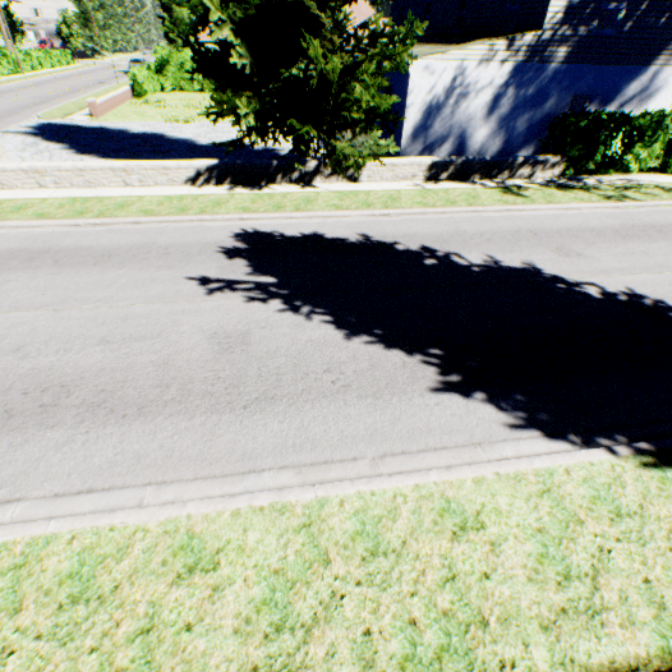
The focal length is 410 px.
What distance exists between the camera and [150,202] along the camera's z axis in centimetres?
1199

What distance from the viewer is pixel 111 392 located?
222 inches

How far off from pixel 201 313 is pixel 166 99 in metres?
32.9

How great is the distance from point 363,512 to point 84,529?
9.16 ft

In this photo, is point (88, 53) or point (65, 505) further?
point (88, 53)

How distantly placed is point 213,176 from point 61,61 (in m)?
63.2

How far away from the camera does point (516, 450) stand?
516cm

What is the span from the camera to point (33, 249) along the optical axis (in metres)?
9.34

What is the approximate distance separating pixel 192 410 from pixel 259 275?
401 cm

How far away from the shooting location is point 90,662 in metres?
3.06

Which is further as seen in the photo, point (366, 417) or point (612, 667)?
point (366, 417)

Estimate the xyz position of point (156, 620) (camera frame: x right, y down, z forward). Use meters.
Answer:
(-1.51, 2.40, 3.32)

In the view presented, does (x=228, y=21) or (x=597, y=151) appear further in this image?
(x=597, y=151)

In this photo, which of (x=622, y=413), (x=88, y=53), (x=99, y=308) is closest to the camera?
(x=622, y=413)

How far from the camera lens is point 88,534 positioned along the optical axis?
388 cm

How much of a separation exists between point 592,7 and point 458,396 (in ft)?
60.0

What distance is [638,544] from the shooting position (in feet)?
13.4

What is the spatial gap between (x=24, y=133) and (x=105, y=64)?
60891 mm

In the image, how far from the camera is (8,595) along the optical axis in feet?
11.2

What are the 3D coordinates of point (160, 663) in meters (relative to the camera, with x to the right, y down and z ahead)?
(-1.38, 2.57, 3.08)

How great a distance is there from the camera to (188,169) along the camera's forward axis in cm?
1314

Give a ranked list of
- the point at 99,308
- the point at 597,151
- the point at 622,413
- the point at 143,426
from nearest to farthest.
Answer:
the point at 143,426
the point at 622,413
the point at 99,308
the point at 597,151

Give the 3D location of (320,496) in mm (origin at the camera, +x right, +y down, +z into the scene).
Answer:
(-175, 1737, 4351)
